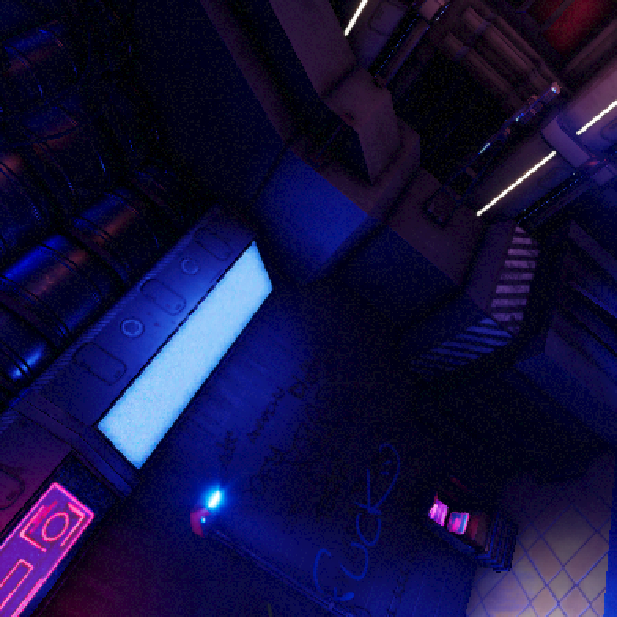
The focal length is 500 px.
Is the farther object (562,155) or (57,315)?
(562,155)

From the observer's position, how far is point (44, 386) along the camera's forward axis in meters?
7.37

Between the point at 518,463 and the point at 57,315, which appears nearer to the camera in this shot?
the point at 57,315

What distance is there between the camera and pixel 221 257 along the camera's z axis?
9.53 metres

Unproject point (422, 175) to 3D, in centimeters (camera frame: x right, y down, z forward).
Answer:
(240, -274, 1027)

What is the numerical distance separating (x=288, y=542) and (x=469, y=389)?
4506mm

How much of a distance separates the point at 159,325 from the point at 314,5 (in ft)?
19.2

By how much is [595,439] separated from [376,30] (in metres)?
9.13

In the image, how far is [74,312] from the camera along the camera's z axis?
8395 mm

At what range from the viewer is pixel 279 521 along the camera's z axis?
29.6ft

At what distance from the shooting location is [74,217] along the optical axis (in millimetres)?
8887

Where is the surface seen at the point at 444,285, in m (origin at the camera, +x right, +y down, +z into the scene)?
(2.65, -0.43, 9.50)

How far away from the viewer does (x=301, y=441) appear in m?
9.87

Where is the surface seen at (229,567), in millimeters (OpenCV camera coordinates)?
(-1268, 4269, 8371)

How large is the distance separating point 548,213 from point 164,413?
910cm

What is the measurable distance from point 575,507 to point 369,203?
691 cm

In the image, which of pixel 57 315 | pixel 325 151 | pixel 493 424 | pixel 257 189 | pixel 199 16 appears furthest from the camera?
pixel 493 424

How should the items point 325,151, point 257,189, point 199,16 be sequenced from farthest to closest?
point 257,189 → point 325,151 → point 199,16

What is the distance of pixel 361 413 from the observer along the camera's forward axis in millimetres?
10737

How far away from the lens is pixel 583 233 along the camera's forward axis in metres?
10.6

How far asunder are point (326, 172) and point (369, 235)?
147cm

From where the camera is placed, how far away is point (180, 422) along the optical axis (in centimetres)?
892

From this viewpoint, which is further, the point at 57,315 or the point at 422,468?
the point at 422,468
